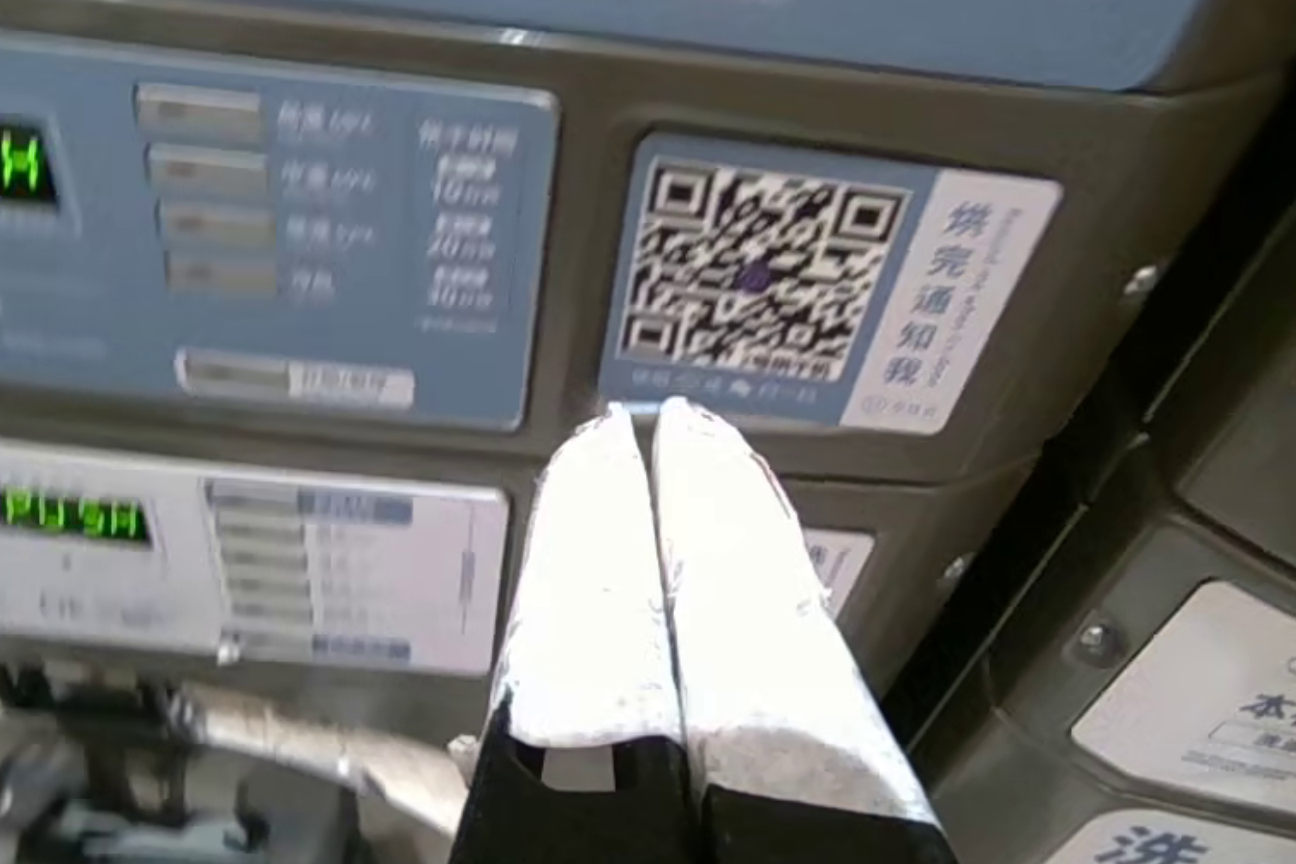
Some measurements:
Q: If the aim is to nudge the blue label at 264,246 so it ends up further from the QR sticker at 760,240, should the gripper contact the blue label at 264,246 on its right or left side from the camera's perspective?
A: Right
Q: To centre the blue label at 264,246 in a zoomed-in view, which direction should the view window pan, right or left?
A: Left
